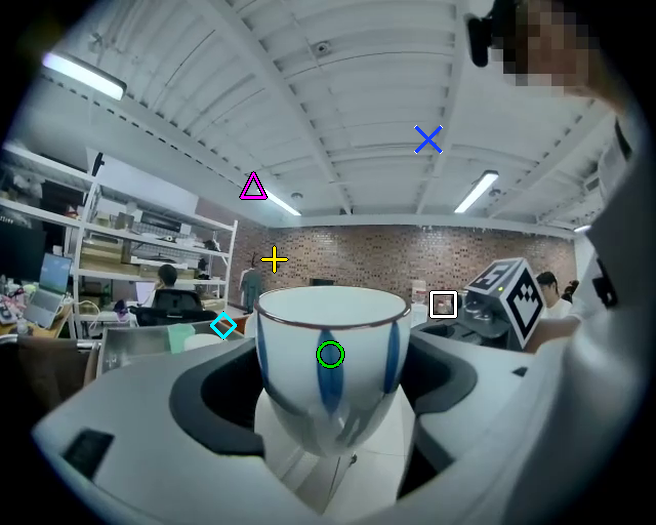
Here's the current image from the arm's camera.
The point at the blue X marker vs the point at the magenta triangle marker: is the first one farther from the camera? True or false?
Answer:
false
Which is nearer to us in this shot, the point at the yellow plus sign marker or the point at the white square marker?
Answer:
the point at the white square marker
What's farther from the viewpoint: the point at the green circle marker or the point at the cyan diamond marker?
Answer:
the point at the cyan diamond marker
